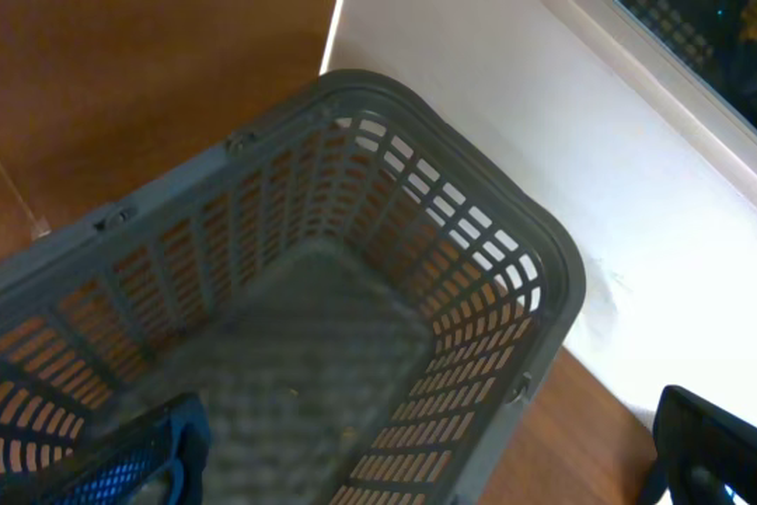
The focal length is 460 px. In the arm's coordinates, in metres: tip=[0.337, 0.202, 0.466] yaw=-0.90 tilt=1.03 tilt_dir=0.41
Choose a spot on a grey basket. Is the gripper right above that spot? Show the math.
Grey basket: pixel (346, 183)
Where the gripper would land: (252, 491)
Gap right in the picture ~ 0.032 m
Gap up in the picture ~ 0.309 m
Picture right, in the arm's axes = (cos(yaw), sin(yaw)) = (cos(-0.90), sin(-0.90)) = (0.622, -0.783)
Picture up, in the arm's axes = (-sin(yaw), cos(yaw)) = (0.783, 0.622)
Move = gap right * picture right + gap up * picture up = 0.032 * (0.622, -0.783) + 0.309 * (0.783, 0.622) = (0.262, 0.167) m
New position = tip + move = (0.337, 0.202) + (0.262, 0.167) = (0.599, 0.369) m
Distance to move = sqrt(0.262**2 + 0.167**2) = 0.311 m
Lined up (within 0.02 m)? 0.311 >= 0.02, so no
